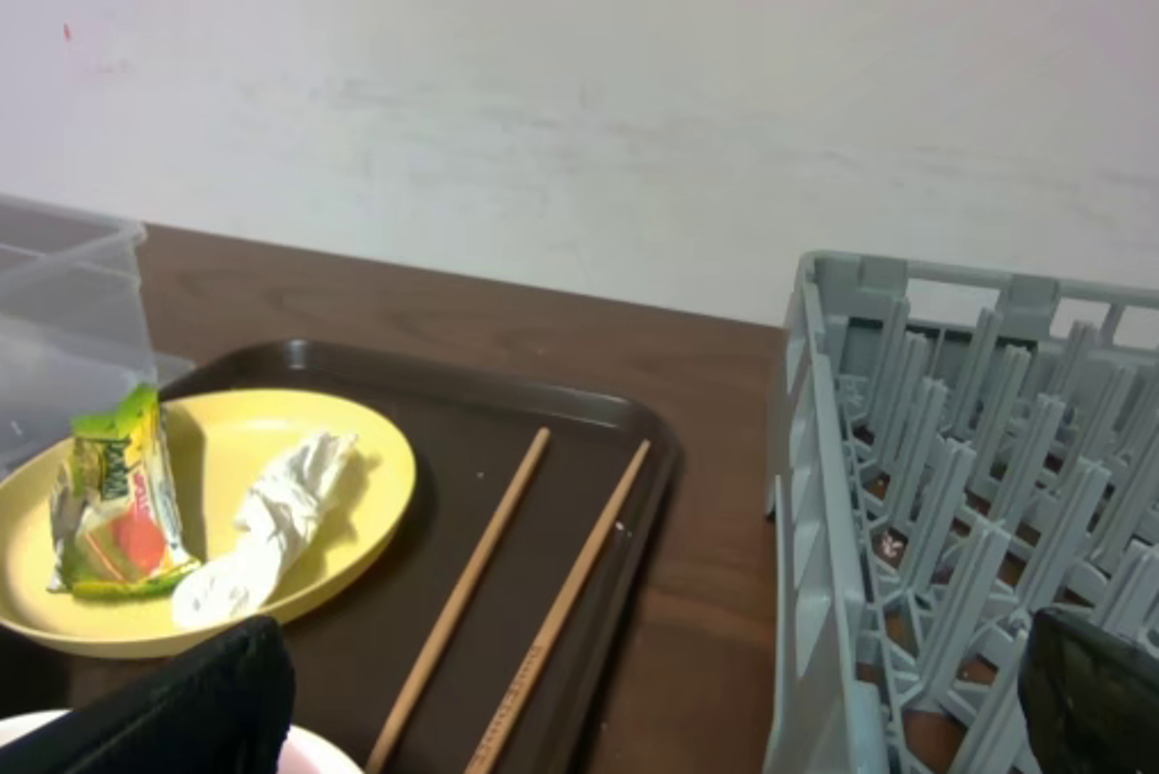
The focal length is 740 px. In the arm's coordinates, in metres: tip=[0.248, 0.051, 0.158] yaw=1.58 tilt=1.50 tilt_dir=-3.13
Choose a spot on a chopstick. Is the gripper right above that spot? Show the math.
Chopstick: pixel (436, 640)
Spot straight below the gripper: below the picture
Offset right in the picture ≈ -0.077 m
Offset up in the picture ≈ 0.152 m
Picture right, in the arm's axes = (cos(yaw), sin(yaw)) = (cos(1.58), sin(1.58)) = (-0.009, 1.000)
Picture up, in the arm's axes = (-sin(yaw), cos(yaw)) = (-1.000, -0.009)
Move = offset right · picture right + offset up · picture up = -0.077 · (-0.009, 1.000) + 0.152 · (-1.000, -0.009) = (-0.151, -0.078) m
New position = tip + move = (0.248, 0.051) + (-0.151, -0.078) = (0.097, -0.027) m
Length of the move = √((-0.151)² + (-0.078)²) = 0.170 m
Lined up (within 0.02 m)? 0.170 ≥ 0.02, so no
